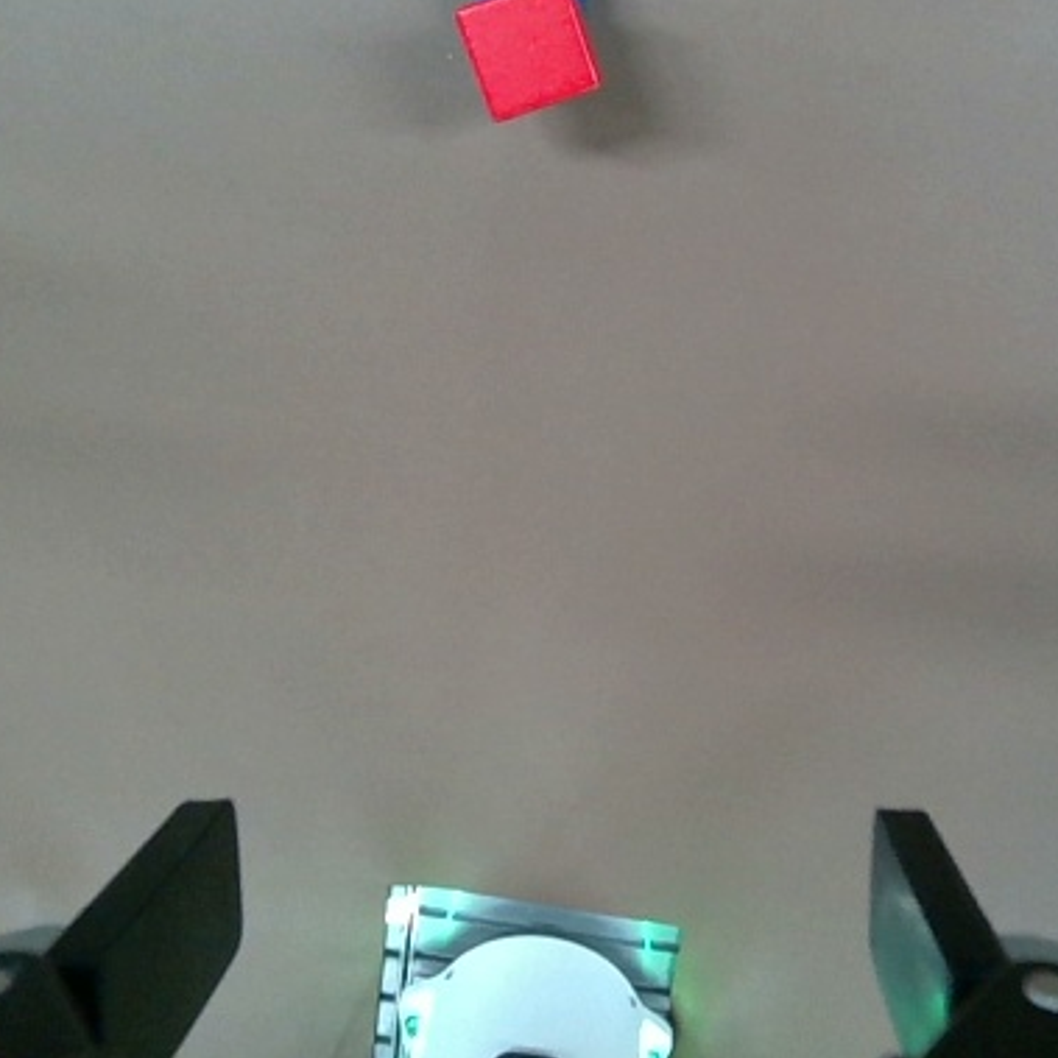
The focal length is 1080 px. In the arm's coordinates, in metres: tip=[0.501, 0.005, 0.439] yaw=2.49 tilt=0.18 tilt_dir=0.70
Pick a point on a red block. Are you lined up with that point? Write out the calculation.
Red block: pixel (531, 46)
Where the gripper would land: (642, 313)
Gap right in the picture ≈ -0.043 m
Gap up in the picture ≈ 0.133 m
Picture right, in the arm's axes = (cos(yaw), sin(yaw)) = (cos(2.49), sin(2.49)) = (-0.795, 0.606)
Picture up, in the arm's axes = (-sin(yaw), cos(yaw)) = (-0.606, -0.795)
Move = gap right * picture right + gap up * picture up = -0.043 * (-0.795, 0.606) + 0.133 * (-0.606, -0.795) = (-0.046, -0.132) m
Goal = tip + move = (0.501, 0.005) + (-0.046, -0.132) = (0.455, -0.127) m
Length of the move = sqrt((-0.046)^2 + (-0.132)^2) = 0.140 m
Lined up (within 0.02 m)? 0.140 >= 0.02, so no
